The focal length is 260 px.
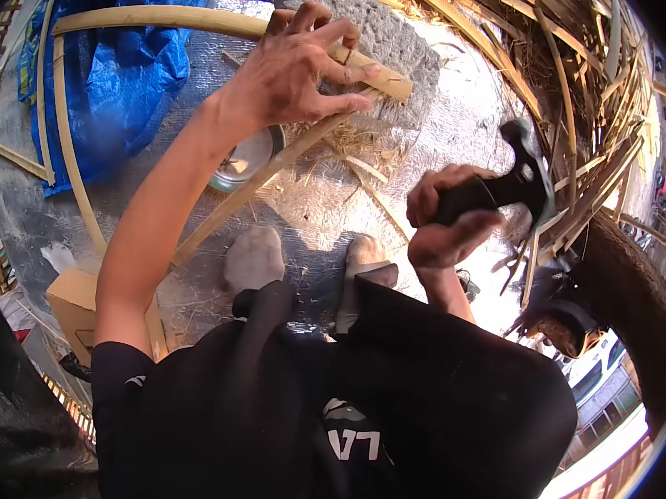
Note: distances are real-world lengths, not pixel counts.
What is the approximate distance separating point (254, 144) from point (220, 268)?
21.5cm

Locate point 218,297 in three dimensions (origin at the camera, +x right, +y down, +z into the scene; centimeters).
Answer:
(-21.8, 9.4, 45.2)

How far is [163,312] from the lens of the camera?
0.437 m

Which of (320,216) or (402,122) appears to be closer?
(402,122)

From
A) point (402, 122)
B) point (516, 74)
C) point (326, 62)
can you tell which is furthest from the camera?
point (516, 74)

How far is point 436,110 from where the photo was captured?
0.343 meters

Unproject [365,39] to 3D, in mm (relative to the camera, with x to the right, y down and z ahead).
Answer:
(40, -229, 207)

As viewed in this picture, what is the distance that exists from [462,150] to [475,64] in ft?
0.571

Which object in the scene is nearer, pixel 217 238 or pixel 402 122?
pixel 402 122

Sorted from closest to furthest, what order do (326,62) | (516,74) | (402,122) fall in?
(326,62) < (402,122) < (516,74)

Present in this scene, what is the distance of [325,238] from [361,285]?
0.096 m

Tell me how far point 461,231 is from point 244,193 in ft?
0.724

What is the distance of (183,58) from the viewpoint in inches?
6.92

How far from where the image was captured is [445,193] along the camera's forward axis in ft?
0.635

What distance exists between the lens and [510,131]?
0.379 meters

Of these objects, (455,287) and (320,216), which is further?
(320,216)

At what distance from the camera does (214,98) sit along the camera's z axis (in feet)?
0.585

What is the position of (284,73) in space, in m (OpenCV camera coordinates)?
(-0.037, -0.145, 0.172)

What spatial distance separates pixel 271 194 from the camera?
365mm

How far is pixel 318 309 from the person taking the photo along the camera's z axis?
1.627 feet

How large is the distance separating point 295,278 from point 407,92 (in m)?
0.338

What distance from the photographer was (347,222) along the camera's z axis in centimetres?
41.0

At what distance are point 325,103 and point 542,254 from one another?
0.700m
